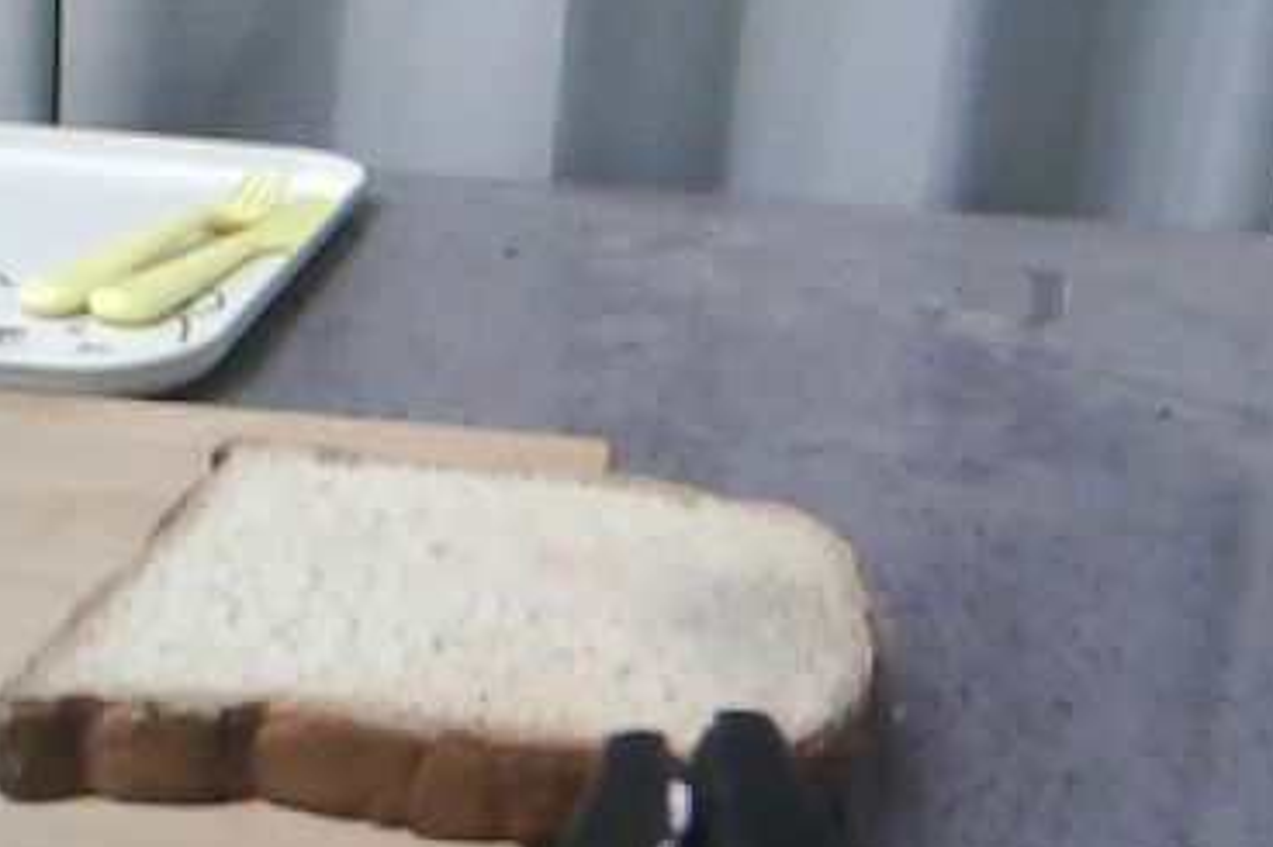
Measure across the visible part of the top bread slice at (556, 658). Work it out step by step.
Actual size ≈ 13.5 cm
Endpoints: (73, 614), (866, 687)
Size in pixels = √((866 - 73)² + (687 - 614)²) = 796 px
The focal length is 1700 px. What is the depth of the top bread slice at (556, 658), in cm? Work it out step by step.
Depth = focal length · actual size / size in pixels = 1700 · 13.5 / 796 = 28.8 cm
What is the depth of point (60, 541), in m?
0.355
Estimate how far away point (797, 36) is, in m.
0.752
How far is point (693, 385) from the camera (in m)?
0.517
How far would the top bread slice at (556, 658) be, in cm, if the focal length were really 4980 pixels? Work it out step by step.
Depth = focal length · actual size / size in pixels = 4980 · 13.5 / 796 = 84.5 cm
